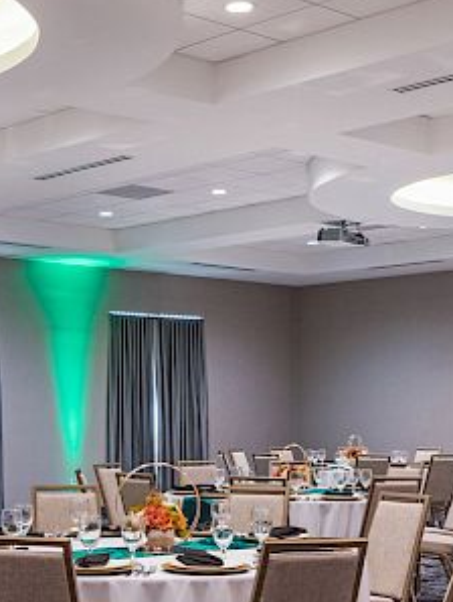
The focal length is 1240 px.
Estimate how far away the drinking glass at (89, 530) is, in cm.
534.8
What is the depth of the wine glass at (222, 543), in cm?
520.7
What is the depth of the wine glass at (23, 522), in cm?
521.7
